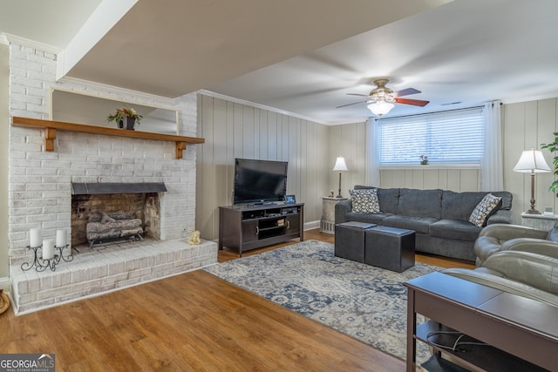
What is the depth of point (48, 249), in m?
2.68
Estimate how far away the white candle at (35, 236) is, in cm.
269.3
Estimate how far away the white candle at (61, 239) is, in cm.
285.9
